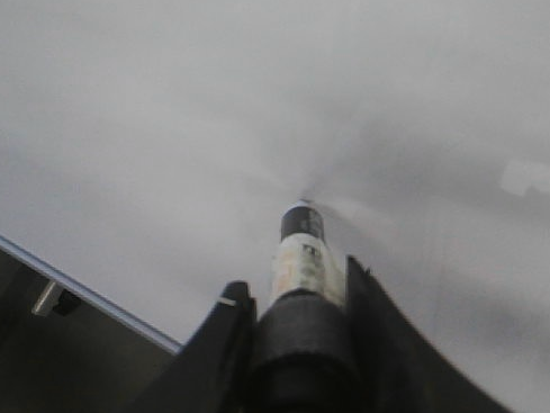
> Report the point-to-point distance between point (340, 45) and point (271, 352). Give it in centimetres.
approximately 11.3 centimetres
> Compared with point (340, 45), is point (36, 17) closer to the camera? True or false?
false
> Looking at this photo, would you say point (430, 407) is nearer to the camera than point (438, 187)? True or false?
true
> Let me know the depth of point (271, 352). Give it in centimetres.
approximately 8.5 centimetres
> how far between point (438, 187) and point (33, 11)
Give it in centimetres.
approximately 19.5 centimetres
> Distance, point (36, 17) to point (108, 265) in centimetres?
approximately 17.1 centimetres
